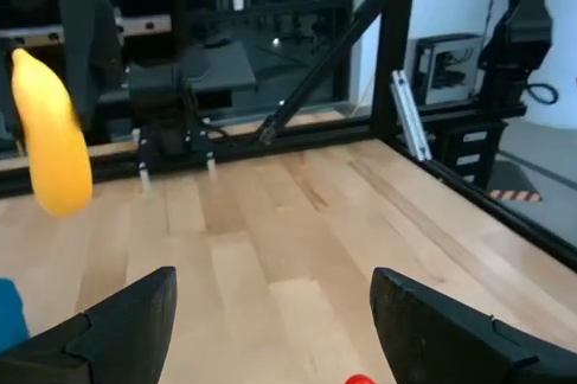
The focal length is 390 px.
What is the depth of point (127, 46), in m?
0.262
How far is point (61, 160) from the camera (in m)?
0.198
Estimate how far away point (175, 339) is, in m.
0.328
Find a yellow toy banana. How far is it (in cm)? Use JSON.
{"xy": [53, 136], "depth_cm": 19.3}
